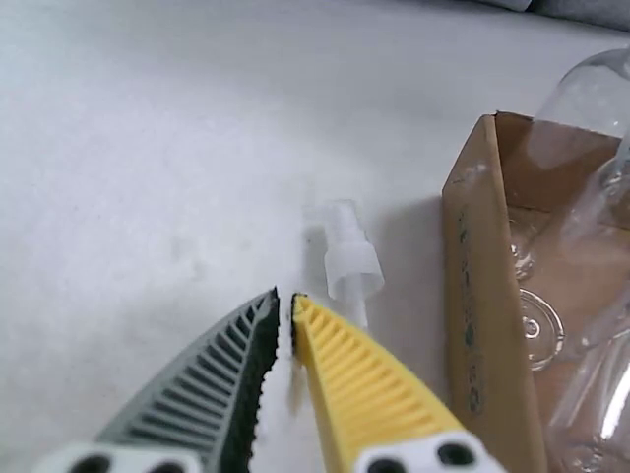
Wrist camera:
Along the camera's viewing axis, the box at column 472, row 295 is 16.0 centimetres out.
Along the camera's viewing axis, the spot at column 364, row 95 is 28.5 centimetres out.
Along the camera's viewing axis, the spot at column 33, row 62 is 26.6 centimetres out.
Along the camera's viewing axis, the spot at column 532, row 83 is 31.9 centimetres out.
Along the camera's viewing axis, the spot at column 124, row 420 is 8.4 centimetres out.
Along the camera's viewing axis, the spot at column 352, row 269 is 19.0 centimetres out.
